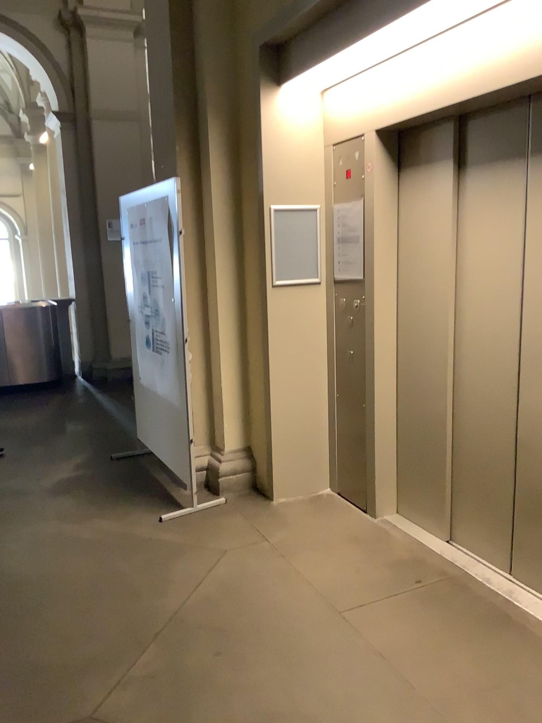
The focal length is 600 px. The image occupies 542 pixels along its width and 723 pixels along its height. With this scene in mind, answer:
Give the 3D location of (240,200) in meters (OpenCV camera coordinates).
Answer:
(-0.20, -0.98, 3.70)

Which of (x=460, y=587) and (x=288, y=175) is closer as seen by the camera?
(x=460, y=587)

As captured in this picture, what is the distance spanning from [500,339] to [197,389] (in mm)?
1973

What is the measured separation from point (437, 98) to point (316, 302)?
4.60ft

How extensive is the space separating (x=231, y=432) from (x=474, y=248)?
198cm

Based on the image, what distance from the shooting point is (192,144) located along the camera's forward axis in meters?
3.72

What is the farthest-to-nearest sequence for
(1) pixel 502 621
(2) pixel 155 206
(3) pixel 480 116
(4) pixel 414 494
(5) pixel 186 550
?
(2) pixel 155 206 > (4) pixel 414 494 > (5) pixel 186 550 > (3) pixel 480 116 > (1) pixel 502 621

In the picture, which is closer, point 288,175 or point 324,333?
point 288,175

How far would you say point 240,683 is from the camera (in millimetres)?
2141

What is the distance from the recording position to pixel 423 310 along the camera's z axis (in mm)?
3109

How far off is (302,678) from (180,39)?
3.44 metres

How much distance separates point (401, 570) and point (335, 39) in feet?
8.22

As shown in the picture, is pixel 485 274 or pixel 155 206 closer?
pixel 485 274

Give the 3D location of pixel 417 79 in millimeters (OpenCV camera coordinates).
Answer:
(660, -1269, 2723)

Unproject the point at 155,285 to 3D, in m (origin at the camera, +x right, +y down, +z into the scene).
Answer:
(-0.74, -0.47, 3.79)

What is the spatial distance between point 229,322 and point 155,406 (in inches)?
30.9

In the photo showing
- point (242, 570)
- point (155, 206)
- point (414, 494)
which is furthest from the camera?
point (155, 206)

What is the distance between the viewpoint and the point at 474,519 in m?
2.96

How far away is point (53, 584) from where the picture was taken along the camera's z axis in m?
2.82

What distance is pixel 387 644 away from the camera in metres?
2.33

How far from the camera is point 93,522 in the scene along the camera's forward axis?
3.47 metres

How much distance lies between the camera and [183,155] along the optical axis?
3.74m

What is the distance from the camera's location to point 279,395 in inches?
143
